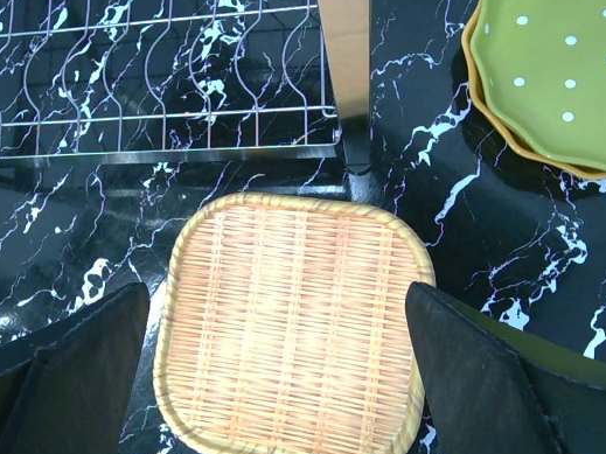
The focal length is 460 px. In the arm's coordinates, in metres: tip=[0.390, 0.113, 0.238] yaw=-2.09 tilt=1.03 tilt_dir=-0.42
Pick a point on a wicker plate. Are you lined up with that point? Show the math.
Wicker plate: pixel (285, 371)
Spot straight below the gripper: (324, 299)
Gap right in the picture ~ -0.032 m
Gap up in the picture ~ -0.054 m
Picture right, in the arm's axes = (cos(yaw), sin(yaw)) = (cos(-2.09), sin(-2.09)) = (-0.496, -0.868)
Picture up, in the arm's axes = (-sin(yaw), cos(yaw)) = (0.868, -0.496)
Move = gap right * picture right + gap up * picture up = -0.032 * (-0.496, -0.868) + (-0.054) * (0.868, -0.496) = (-0.031, 0.055) m
Target = tip + move = (0.390, 0.113) + (-0.031, 0.055) = (0.359, 0.168) m
Length of the move = sqrt((-0.031)**2 + 0.055**2) = 0.063 m
Lined up (within 0.02 m)? 0.063 >= 0.02, so no
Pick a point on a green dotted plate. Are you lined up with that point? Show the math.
Green dotted plate: pixel (561, 41)
Spot straight below the gripper: (324, 299)
Gap right in the picture ~ 0.179 m
Gap up in the picture ~ 0.186 m
Picture right, in the arm's axes = (cos(yaw), sin(yaw)) = (cos(-2.09), sin(-2.09)) = (-0.496, -0.868)
Picture up, in the arm's axes = (-sin(yaw), cos(yaw)) = (0.868, -0.496)
Move = gap right * picture right + gap up * picture up = 0.179 * (-0.496, -0.868) + 0.186 * (0.868, -0.496) = (0.073, -0.248) m
Target = tip + move = (0.390, 0.113) + (0.073, -0.248) = (0.463, -0.135) m
Length of the move = sqrt(0.073**2 + (-0.248)**2) = 0.259 m
Lined up (within 0.02 m)? 0.259 >= 0.02, so no
